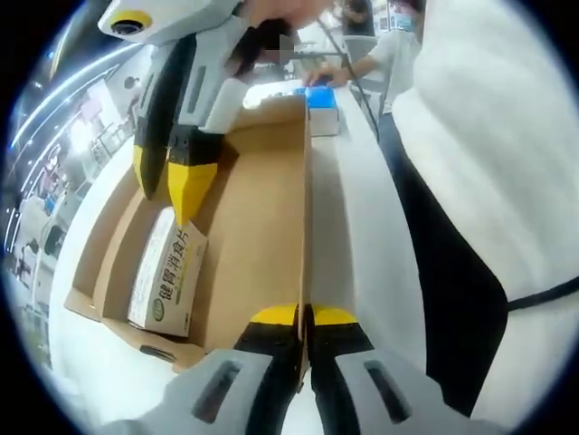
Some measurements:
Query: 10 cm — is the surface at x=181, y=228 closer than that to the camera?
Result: Nope.
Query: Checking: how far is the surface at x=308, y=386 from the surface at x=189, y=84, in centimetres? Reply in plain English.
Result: The real-world distance between the surface at x=308, y=386 and the surface at x=189, y=84 is approximately 22.2 cm.
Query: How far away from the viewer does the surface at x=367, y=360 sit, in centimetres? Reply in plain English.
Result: The surface at x=367, y=360 lies at roughly 5.1 cm from the camera.
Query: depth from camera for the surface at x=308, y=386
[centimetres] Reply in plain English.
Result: From the lens, the surface at x=308, y=386 is about 11.4 cm away.
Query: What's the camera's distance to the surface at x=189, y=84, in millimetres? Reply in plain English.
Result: Along the camera's viewing axis, the surface at x=189, y=84 is 70 mm out.
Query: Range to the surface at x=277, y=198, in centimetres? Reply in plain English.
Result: The surface at x=277, y=198 has a depth from the camera of 22.9 cm.
